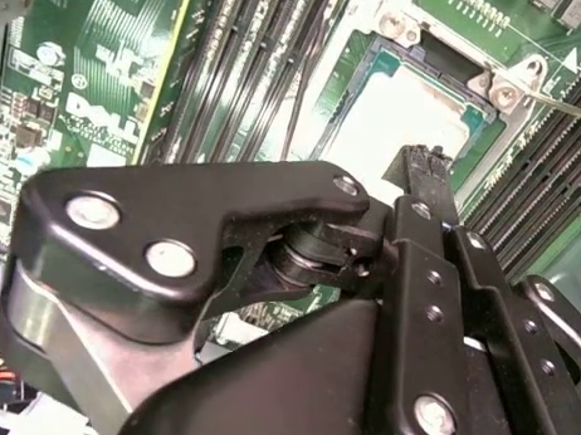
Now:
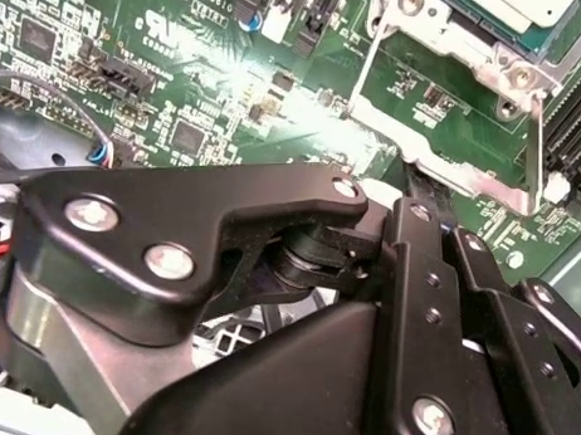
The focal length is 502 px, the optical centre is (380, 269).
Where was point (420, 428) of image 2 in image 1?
on the gripper
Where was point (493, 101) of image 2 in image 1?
hidden
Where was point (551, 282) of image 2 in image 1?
hidden
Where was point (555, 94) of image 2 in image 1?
hidden
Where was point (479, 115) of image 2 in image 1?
hidden
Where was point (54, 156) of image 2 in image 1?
hidden
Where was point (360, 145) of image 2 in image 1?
hidden
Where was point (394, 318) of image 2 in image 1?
on the gripper
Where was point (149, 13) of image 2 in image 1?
hidden
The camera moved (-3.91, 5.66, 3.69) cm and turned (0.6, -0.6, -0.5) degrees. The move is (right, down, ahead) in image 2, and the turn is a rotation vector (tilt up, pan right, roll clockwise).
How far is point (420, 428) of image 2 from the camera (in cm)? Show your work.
Same point in image 1: it moves with the camera, so can't triangulate
Depth ≈ 6.6 cm
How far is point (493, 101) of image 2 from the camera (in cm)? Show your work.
Same point in image 1: hidden, so can't triangulate
Depth ≈ 18.5 cm
